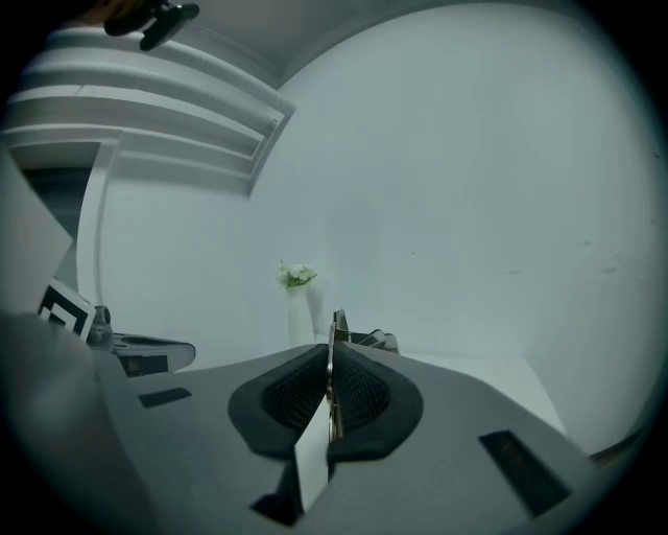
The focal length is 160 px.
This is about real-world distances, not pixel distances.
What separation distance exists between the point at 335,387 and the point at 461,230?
17.96 inches

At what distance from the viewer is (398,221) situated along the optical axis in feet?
1.470

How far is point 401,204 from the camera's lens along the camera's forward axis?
1.438ft

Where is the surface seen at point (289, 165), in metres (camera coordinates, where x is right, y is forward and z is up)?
(-0.233, 0.736, 0.524)

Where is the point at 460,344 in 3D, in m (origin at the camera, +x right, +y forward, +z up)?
(0.359, 0.346, -0.224)

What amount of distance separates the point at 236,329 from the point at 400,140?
1281mm

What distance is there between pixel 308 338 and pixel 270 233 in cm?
60.4

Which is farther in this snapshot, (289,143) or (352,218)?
(289,143)

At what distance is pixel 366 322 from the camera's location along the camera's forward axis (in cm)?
52.5

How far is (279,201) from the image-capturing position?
79.3 cm

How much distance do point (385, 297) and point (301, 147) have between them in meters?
0.793

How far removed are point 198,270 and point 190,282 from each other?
0.289ft

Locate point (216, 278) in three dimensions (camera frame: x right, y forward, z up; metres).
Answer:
(-0.721, 0.839, -0.083)

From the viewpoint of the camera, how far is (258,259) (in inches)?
37.24

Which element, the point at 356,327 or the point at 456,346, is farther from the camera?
the point at 356,327

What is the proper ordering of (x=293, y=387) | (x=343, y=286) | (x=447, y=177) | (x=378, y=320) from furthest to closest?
(x=343, y=286) → (x=378, y=320) → (x=447, y=177) → (x=293, y=387)

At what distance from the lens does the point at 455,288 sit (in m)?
0.361

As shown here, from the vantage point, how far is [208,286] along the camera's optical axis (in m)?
0.794

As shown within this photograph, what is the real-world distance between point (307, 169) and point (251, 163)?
71.2cm

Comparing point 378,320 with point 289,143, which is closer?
point 378,320

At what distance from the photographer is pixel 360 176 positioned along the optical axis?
1.671 feet

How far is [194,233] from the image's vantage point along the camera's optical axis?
2.457ft

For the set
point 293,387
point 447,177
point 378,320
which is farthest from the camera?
point 378,320
